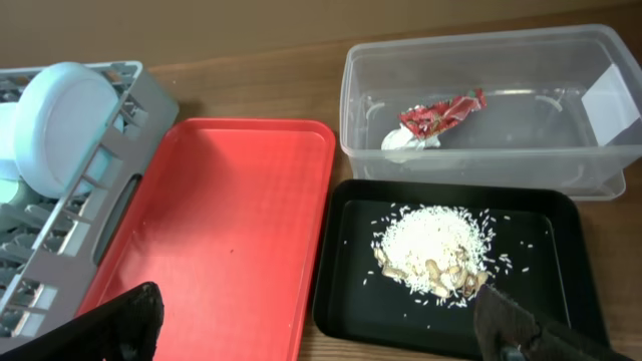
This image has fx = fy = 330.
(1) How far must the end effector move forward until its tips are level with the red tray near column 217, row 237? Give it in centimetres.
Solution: 30.3 centimetres
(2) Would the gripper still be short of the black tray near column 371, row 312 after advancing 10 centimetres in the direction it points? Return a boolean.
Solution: True
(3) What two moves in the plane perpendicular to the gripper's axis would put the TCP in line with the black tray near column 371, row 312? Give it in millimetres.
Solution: Right by 59 millimetres; down by 216 millimetres
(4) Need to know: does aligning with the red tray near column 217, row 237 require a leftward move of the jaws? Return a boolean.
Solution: True
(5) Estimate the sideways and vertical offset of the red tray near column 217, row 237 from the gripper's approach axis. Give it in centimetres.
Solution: Left by 14.1 centimetres; down by 18.7 centimetres
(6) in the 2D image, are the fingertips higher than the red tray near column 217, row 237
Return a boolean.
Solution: False
